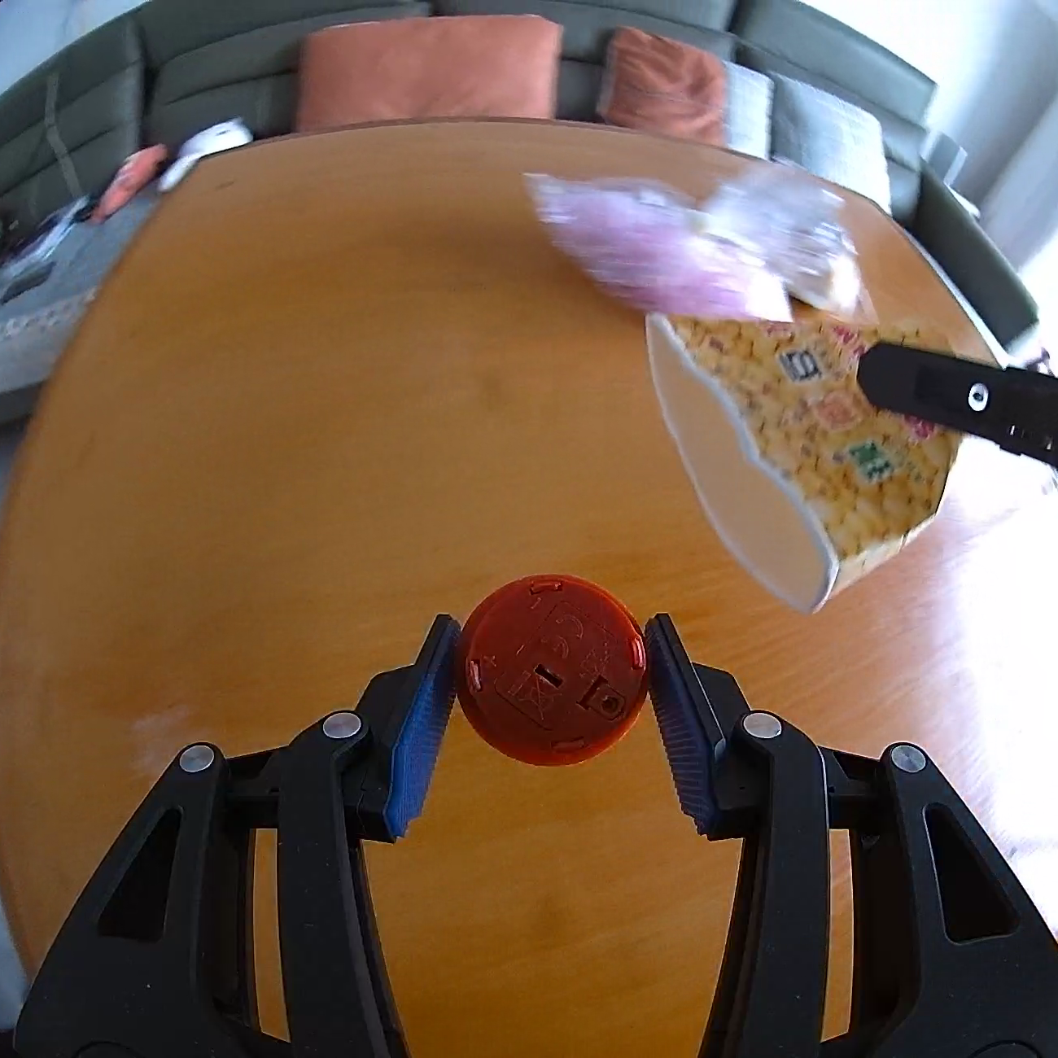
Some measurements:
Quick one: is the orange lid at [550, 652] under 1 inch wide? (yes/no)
No
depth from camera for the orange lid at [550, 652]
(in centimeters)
9.7 centimeters
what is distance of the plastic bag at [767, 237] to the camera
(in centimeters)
20.6 centimeters
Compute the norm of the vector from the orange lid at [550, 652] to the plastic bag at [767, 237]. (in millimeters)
226 millimeters
